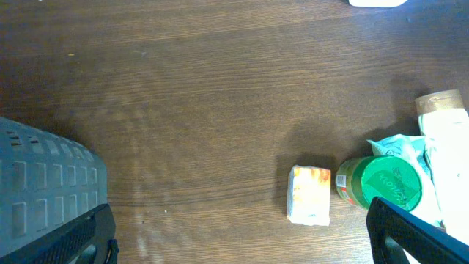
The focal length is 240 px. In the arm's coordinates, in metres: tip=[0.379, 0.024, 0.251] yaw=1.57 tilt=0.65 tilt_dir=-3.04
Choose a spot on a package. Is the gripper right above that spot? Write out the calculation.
Package: at (308, 195)
Where the gripper would land: (248, 189)
Gap right in the image ≈ 0.082 m
Gap up in the image ≈ -0.006 m
Image right, in the arm's axes = (cos(yaw), sin(yaw)) = (cos(1.57), sin(1.57)) = (0.001, 1.000)
Image up, in the arm's axes = (-sin(yaw), cos(yaw)) = (-1.000, 0.001)
Move = gap right × image right + gap up × image up = 0.082 × (0.001, 1.000) + (-0.006) × (-1.000, 0.001) = (0.006, 0.082) m
Goal = tip + move = (0.379, 0.024) + (0.006, 0.082) = (0.385, 0.106) m
Distance to move = √(0.006² + 0.082²) = 0.082 m
Lined up (within 0.02 m)? 0.082 ≥ 0.02, so no
